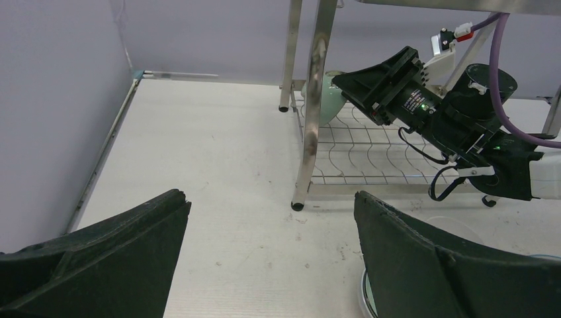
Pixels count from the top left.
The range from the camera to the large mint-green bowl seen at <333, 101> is 52.0 cm.
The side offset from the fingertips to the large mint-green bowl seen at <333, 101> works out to 10.1 cm right.
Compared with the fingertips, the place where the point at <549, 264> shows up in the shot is lower.
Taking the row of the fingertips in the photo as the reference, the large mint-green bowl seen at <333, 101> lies above it.
